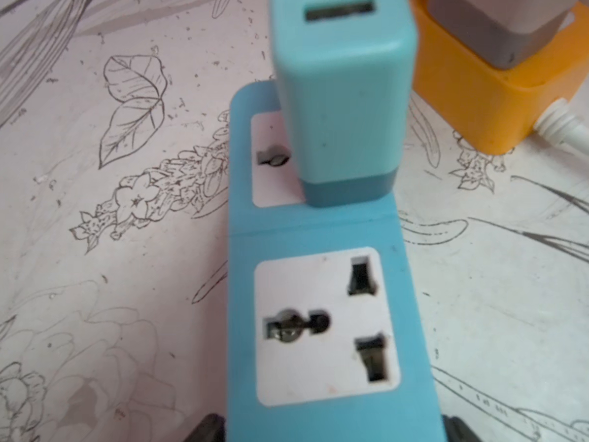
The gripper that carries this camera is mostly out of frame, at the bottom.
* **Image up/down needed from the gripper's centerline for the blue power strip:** up
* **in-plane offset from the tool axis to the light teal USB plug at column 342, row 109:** 1 mm to the right, 81 mm up
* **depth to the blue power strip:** 75 mm
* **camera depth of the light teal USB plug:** 61 mm
